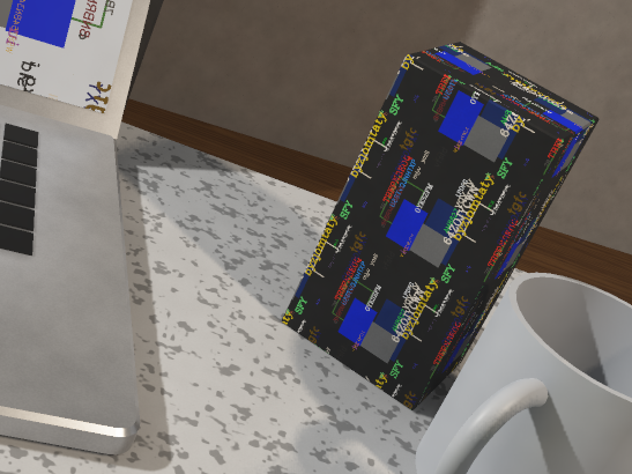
**What is the depth value of the point at (332, 303)? Reply in plain English.**
Its depth is about 47.8 centimeters.

**Give the depth of the point at (280, 241) relative to the camera. Reply in plain English.**
That's 56.1 centimeters.

**Depth estimate for the mug at (565, 412), please. Reply in plain English.**
I'd estimate 38.3 centimeters.

**Estimate how far from the lens the box at (435, 217) is. Reply in plain English.**
I'd estimate 44.7 centimeters.

**Is it the case that the point at (303, 179) lies farther from the camera than the point at (466, 443)? (Y/N)**
Y

**Is the point at (356, 58) less than 200 centimeters out from the lens? (Y/N)**
N

**I'm trying to tell which is farther from the camera, the point at (374, 423) or the point at (111, 32). Reply in plain English.**
The point at (111, 32), I'd say.

